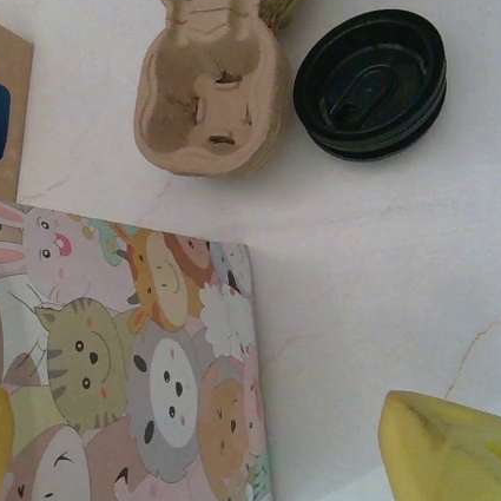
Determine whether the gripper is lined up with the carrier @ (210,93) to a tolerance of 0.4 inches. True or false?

False.

